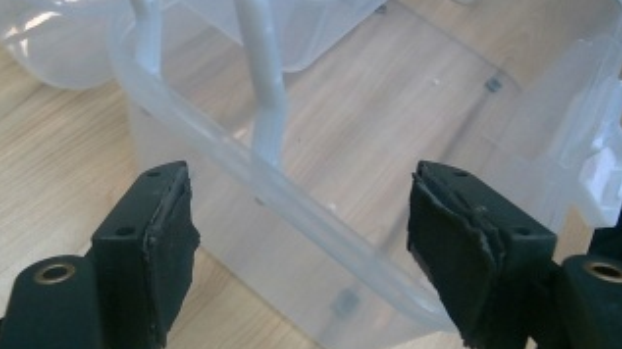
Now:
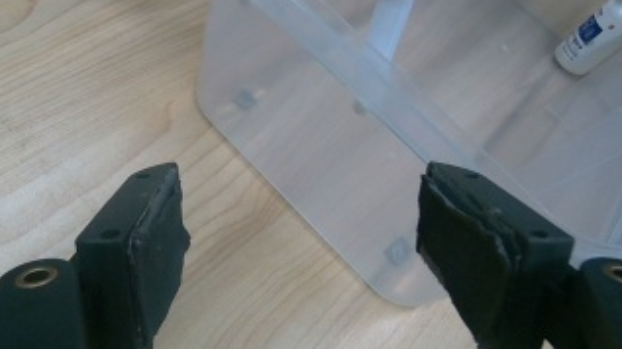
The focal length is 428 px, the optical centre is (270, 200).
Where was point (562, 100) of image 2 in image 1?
[498, 124]
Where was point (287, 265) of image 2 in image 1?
[236, 334]
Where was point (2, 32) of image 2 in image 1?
out of view
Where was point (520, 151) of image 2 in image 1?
hidden
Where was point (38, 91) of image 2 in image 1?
out of view
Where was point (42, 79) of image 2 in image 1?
out of view
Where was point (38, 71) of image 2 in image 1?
out of view
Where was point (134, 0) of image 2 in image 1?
[72, 94]
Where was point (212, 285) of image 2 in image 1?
out of view
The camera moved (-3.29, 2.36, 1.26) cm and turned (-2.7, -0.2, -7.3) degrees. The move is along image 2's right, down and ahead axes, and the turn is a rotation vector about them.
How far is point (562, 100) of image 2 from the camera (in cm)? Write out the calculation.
Same point in image 1: (498, 124)
Lens distortion: small
With the camera's turn undone = (498, 124) rotated by (2.7, 0.2, 7.3) degrees = (511, 133)
Shift in x = 511 - 562 = -51 px
Pixels from centre = 511 - 270 = 241 px
Depth = (focal length × move right - pixels from centre × move ahead) / shift = (428 × (-3.29) - 241 × 1.26) / (-51) = (-1408.12 - 303.66) / (-51) = -1711.78 / (-51) = 33.6 cm
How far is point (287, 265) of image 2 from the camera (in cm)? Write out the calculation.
Same point in image 1: (236, 334)
Lens distortion: small
With the camera's turn undone = (236, 334) rotated by (2.7, 0.2, 7.3) degrees = (223, 307)
Shift in x = 223 - 287 = -64 px
Pixels from centre = 223 - 270 = -47 px
Depth = (focal length × move right - pixels from centre × move ahead) / shift = (428 × (-3.29) - (-47) × 1.26) / (-64) = (-1408.12 - (-59.22)) / (-64) = -1348.9 / (-64) = 21.1 cm
